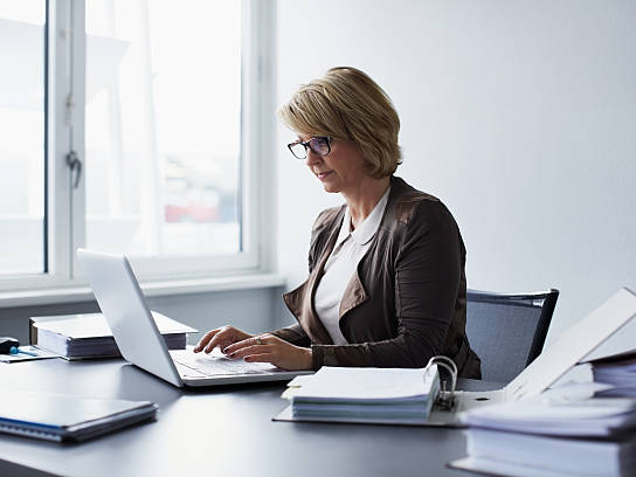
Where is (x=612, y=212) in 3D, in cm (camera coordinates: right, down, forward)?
(89, -8, 247)

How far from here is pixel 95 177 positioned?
118 inches

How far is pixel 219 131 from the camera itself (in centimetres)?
351

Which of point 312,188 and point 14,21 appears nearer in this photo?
point 14,21

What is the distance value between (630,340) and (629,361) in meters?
1.43

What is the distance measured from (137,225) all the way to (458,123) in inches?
50.9

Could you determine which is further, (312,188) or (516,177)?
(312,188)

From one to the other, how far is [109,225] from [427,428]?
217cm

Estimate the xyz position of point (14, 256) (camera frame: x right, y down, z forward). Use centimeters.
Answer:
(-104, 6, 279)

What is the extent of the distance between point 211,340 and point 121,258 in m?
0.34

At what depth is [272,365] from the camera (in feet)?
5.07

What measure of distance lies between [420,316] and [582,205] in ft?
3.56

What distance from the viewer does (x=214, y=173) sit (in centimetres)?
350

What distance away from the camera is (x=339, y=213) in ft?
7.04

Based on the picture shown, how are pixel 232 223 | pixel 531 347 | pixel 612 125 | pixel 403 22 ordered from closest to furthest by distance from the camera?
pixel 531 347 < pixel 612 125 < pixel 403 22 < pixel 232 223

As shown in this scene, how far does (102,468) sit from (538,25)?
2.13 meters

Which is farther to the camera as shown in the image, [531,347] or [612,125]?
[612,125]

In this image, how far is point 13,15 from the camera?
274cm

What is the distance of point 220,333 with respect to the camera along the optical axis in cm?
168

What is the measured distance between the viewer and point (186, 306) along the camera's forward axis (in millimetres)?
3146

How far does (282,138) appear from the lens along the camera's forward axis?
11.7ft

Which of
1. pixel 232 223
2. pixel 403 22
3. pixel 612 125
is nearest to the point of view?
pixel 612 125

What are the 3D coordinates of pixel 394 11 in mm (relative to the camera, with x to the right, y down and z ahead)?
(288, -855, 3056)
